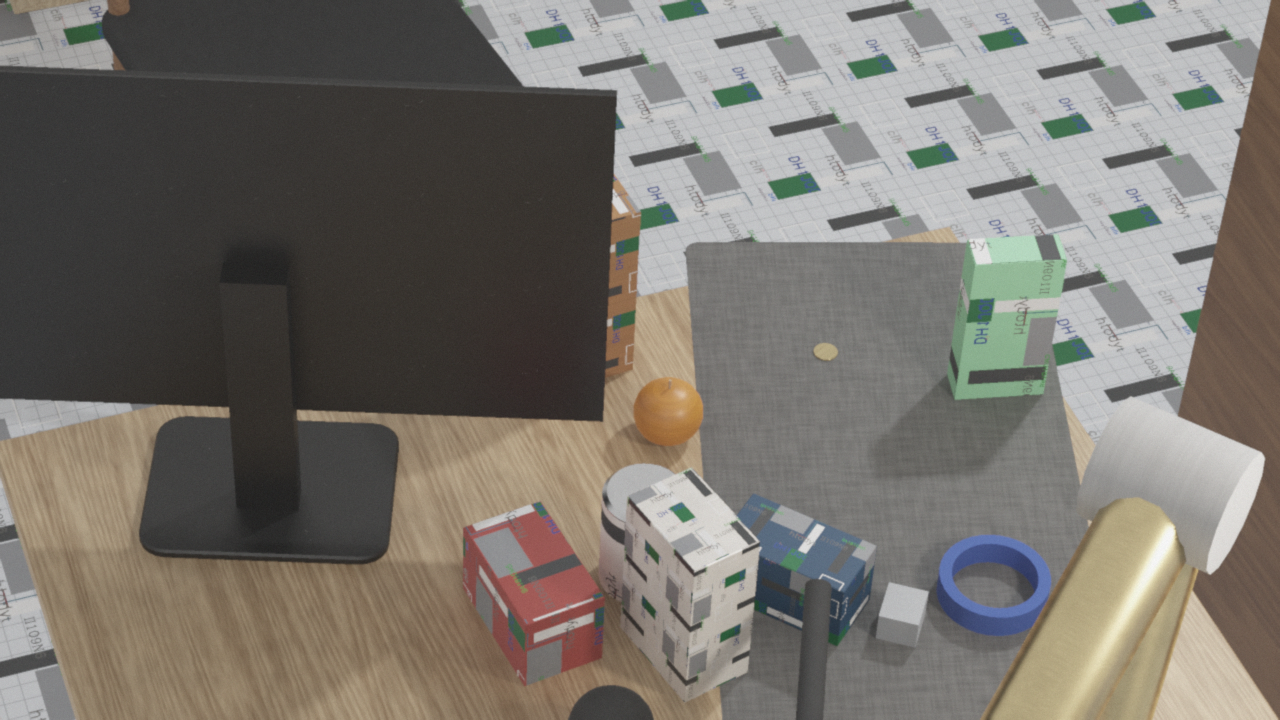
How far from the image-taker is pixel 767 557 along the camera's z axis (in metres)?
2.627

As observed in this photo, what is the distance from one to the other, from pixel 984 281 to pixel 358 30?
4.794 feet

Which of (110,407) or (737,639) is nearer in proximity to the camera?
(737,639)

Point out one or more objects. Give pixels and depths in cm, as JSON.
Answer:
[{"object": "block", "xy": [902, 614], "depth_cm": 264.1}, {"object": "monitor", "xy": [299, 279], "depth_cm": 257.3}]

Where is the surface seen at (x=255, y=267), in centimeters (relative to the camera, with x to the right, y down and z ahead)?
(-31.9, -7.7, 255.6)

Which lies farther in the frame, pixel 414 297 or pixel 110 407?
pixel 110 407

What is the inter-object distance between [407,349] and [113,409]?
1604 millimetres

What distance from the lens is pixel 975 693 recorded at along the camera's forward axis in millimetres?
2618

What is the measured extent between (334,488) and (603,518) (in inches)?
10.66

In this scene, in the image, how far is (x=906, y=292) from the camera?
9.785 feet

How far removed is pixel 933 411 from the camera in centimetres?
286.4

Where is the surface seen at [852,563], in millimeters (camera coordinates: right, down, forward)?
(181, 174, 2626)

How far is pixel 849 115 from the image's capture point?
4.661 metres

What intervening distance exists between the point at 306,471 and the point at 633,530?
361mm

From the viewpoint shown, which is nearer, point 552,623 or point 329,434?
point 552,623

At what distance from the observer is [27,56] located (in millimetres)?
4687

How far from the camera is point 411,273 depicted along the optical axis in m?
2.566

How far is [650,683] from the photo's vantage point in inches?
102.85
